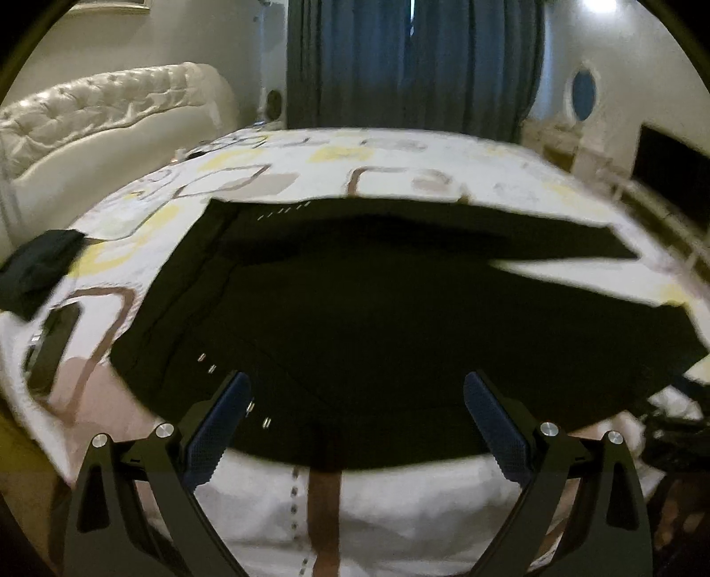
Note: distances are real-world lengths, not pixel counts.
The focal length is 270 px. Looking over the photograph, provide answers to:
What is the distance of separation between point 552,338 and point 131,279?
0.507 meters

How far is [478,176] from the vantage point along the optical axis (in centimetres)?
63.3

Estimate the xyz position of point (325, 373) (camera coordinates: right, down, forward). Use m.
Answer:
(-0.022, 0.052, 0.178)

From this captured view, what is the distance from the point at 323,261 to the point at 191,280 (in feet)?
0.468

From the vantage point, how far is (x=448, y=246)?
311 mm

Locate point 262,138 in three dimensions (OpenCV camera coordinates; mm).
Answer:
(-494, -821, 1180)

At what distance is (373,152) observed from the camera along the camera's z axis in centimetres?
77.1

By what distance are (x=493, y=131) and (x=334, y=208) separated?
10.610 feet

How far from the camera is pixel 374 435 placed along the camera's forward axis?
149mm

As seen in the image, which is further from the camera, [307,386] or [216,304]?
[216,304]

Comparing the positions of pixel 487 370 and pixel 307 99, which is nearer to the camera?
pixel 487 370

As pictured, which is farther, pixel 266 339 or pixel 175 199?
pixel 175 199

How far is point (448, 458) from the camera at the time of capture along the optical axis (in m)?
0.138

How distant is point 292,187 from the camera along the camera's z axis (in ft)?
1.681

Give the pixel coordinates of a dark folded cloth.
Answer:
(36, 271)

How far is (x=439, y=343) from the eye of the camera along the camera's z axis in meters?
0.202

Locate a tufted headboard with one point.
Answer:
[102,116]

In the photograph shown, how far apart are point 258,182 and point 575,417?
2.199 ft

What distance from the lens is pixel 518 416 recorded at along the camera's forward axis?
0.069 meters
